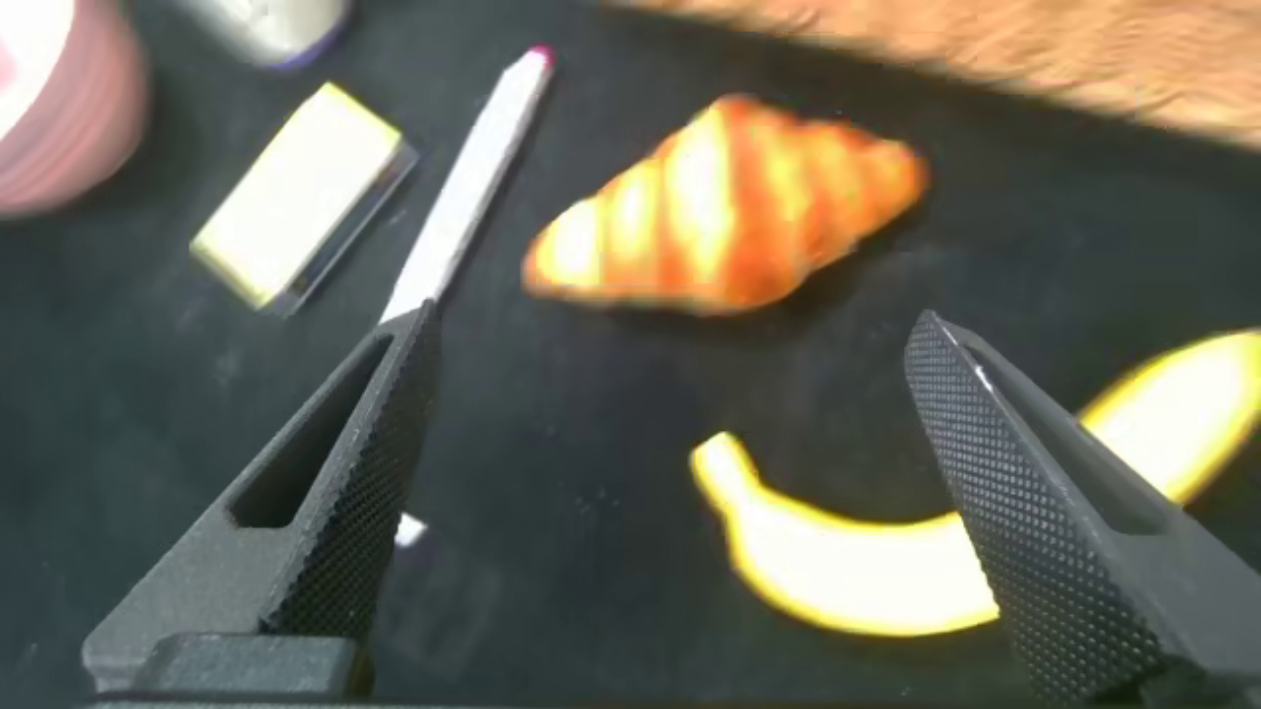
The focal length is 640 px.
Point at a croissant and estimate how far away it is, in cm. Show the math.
Location: (759, 193)
Endpoints: (663, 142), (777, 298)
Apparent size = sqrt((777 - 663)^2 + (298 - 142)^2) = 193 px
True size: about 7.4 cm
Depth = focal length * true size / apparent size = 640 * 7.4 / 193 = 24.5 cm
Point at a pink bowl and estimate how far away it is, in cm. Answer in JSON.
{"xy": [71, 138], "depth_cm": 31.0}
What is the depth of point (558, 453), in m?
0.268
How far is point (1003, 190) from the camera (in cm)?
25.0
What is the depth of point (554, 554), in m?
0.259
